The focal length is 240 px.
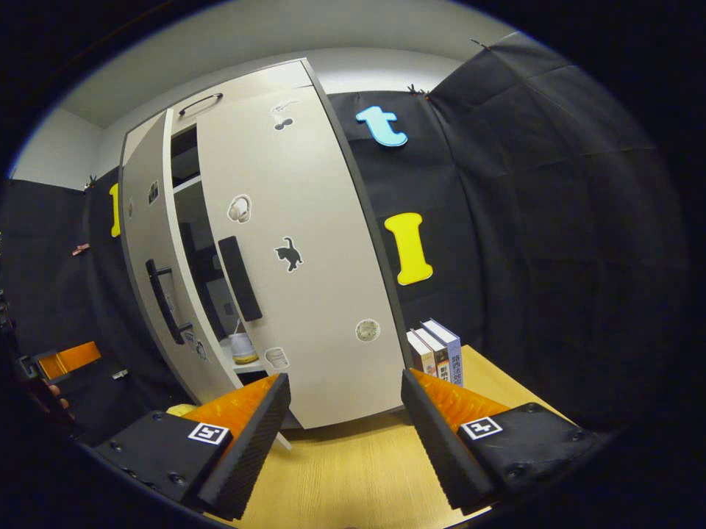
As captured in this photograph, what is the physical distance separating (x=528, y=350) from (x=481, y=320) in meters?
0.32

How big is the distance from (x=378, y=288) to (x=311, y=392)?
10.20 inches

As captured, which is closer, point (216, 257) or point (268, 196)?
point (268, 196)

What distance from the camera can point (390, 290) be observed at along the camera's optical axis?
1.327 feet

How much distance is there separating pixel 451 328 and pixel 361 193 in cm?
91.8

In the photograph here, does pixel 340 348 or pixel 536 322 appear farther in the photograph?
pixel 536 322

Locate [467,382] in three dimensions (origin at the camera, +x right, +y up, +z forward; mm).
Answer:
(367, -414, 587)

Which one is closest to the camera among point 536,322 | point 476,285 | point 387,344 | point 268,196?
point 268,196

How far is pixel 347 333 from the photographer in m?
0.39

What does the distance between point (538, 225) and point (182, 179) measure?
4.121 ft

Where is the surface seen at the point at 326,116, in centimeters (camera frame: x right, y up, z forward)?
(-4.5, 32.5, 36.6)

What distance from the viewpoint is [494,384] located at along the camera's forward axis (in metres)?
0.52

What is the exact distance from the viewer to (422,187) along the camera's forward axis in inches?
36.48

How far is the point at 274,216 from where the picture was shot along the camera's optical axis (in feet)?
1.15

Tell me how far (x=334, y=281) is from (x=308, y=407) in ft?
0.98

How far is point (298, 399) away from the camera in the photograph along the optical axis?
375 mm

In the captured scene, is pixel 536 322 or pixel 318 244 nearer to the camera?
pixel 318 244

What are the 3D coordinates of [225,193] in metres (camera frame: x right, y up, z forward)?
(-0.211, 0.137, 0.335)

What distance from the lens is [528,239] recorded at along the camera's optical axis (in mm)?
719

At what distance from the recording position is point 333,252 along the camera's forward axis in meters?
0.37

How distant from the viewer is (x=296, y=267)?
35.8cm

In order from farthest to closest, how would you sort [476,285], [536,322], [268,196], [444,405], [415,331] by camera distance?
1. [476,285]
2. [536,322]
3. [415,331]
4. [268,196]
5. [444,405]

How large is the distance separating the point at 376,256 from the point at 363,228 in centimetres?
5.9
